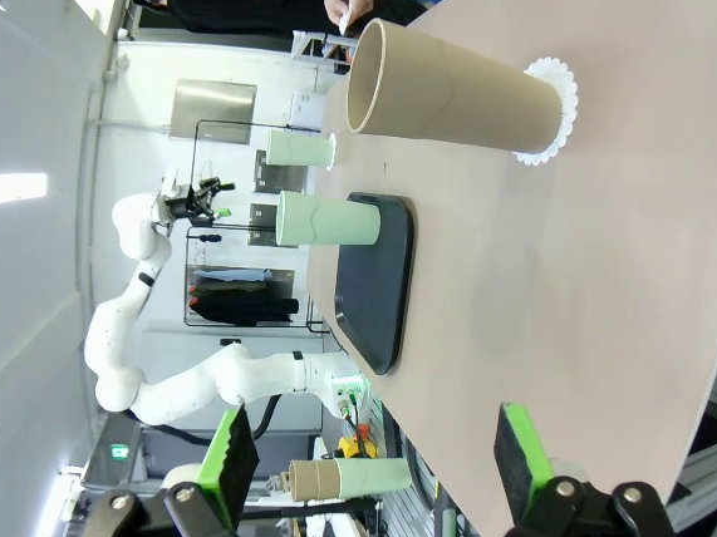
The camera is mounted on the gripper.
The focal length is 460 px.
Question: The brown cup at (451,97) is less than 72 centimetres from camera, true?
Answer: Yep

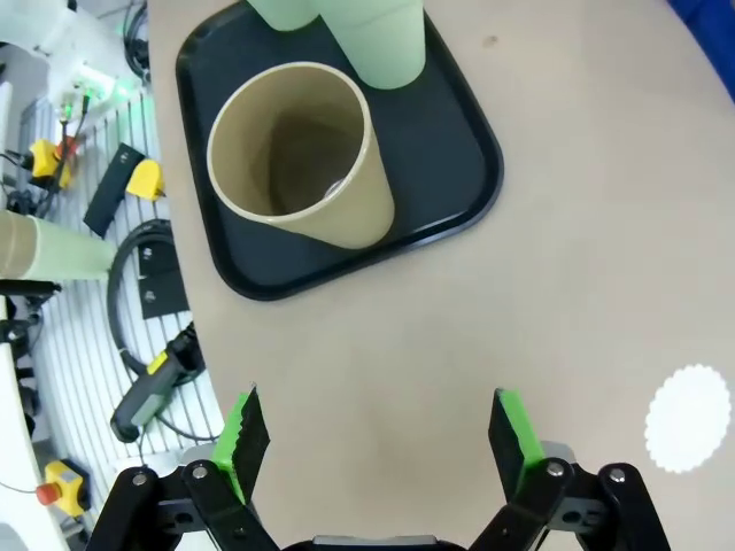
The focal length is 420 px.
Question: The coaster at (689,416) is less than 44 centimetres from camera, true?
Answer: Yep

